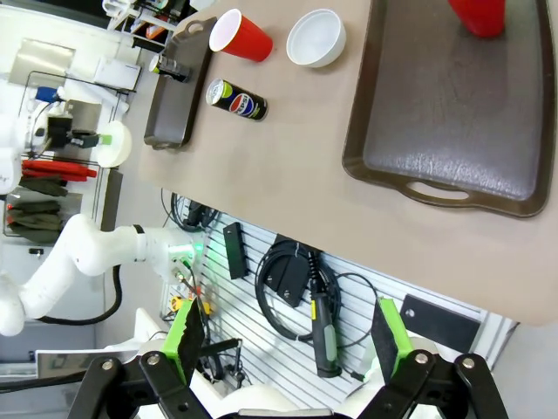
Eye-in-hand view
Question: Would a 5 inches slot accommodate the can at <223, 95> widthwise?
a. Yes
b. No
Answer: a. Yes

